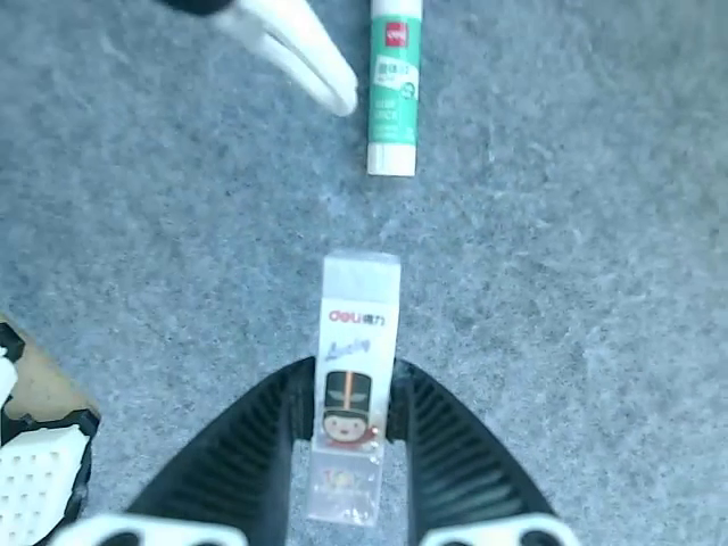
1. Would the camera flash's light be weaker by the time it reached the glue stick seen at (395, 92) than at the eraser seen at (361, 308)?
Yes.
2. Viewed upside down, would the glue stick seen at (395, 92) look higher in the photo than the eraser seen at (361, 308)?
No.
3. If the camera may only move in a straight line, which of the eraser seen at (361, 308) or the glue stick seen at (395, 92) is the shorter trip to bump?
The eraser.
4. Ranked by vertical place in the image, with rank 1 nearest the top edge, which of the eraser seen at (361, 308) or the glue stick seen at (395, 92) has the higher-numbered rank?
The eraser.
